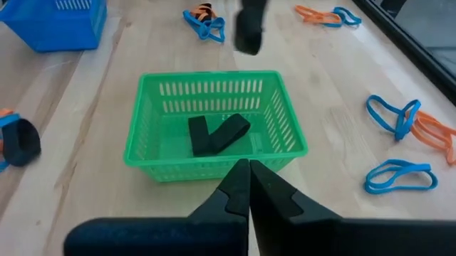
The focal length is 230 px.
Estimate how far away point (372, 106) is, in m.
0.314
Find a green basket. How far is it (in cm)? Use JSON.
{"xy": [179, 96], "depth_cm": 26.3}
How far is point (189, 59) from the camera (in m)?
0.357
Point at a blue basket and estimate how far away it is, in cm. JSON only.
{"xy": [58, 25], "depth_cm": 31.3}
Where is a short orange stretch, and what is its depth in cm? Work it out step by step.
Location: (314, 17)
Edges: (298, 12), (340, 21)
Span in the image = √((340 - 298)² + (21 - 12)²) = 43 px
Physical span ≈ 8.5 cm
Depth = focal length · physical span / span in the image = 230 · 8.5 / 43 = 45.5 cm
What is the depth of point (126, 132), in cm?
26.4
